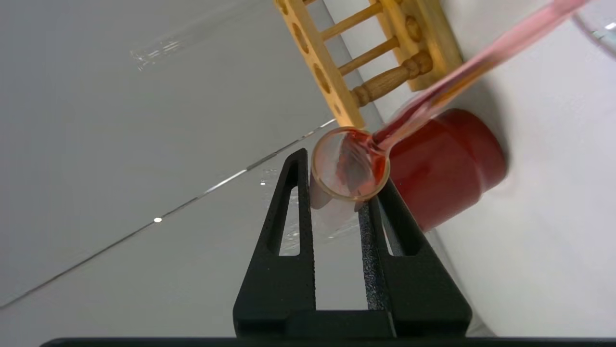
The point at (x=229, y=260) from the point at (x=126, y=297), distance in inches? Tell me briefly.
Looks like 6.0 in.
Need to know if the point at (x=394, y=154) is further from the camera than the point at (x=126, y=297). (Y/N)
N.
Would the point at (x=595, y=119) be farther from the viewpoint than the point at (x=229, y=260)? (Y/N)
N.
What distance separates the point at (x=21, y=331) from the camera in inches? Tell me briefly.
About 16.6 in.
Let me know the depth of the point at (x=611, y=191). In inches, please. Answer in a sentence.
Its depth is about 6.1 in.
depth of the point at (x=596, y=174)
In inches, please. Tell me briefly.
6.2 in, roughly.
From the point at (x=611, y=191), how far is the point at (x=596, y=174) in inches? Tell me briefly.
Close to 0.4 in.
